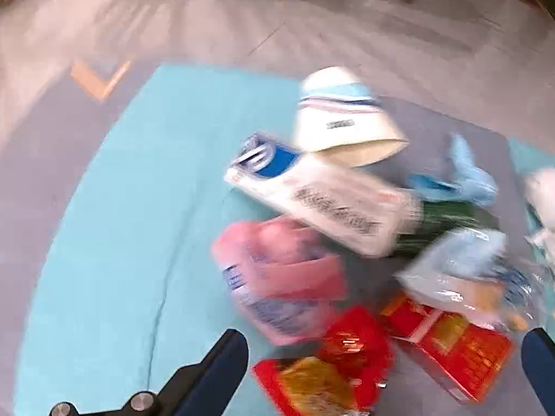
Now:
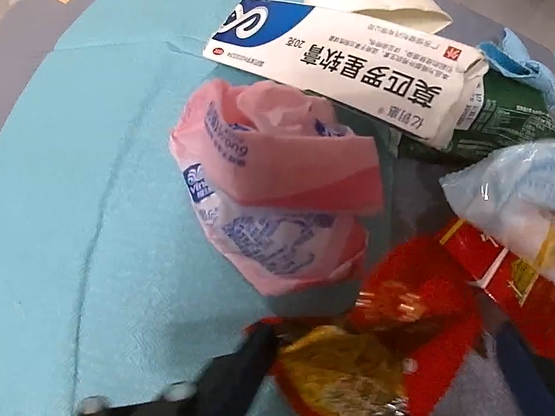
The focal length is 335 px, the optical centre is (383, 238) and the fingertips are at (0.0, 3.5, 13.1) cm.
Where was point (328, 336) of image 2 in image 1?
[307, 365]
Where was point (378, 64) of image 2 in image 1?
[342, 205]
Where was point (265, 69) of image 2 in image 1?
[270, 199]
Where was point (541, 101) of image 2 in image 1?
[466, 209]
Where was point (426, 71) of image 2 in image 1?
[373, 210]
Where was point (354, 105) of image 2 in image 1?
[328, 232]
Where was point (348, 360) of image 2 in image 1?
[318, 382]
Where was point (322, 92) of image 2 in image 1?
[307, 222]
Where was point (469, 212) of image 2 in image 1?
[410, 290]
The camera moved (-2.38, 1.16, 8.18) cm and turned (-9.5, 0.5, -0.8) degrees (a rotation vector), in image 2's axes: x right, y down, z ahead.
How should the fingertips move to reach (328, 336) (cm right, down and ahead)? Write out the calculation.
Match in image 1: (307, 365)
Lens distortion: too large to triangulate
Estimated depth ≈ 11.3 cm
Right of the camera ≈ -1.9 cm
Down from the camera ≈ 3.5 cm
Offset = (right, down, depth) − fingertips = (-1.9, 3.5, 11.3) − (0.0, 3.5, 13.1) = (-1.9, 0.0, -1.8) cm
Between the fingers? yes
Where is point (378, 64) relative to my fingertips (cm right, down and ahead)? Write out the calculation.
Match in image 1: (342, 205)
Lens distortion: too large to triangulate
Estimated depth ≈ 11.9 cm
Right of the camera ≈ -0.2 cm
Down from the camera ≈ -6.8 cm
Offset = (right, down, depth) − fingertips = (-0.2, -6.8, 11.9) − (0.0, 3.5, 13.1) = (-0.2, -10.3, -1.2) cm
Between the fingers? no
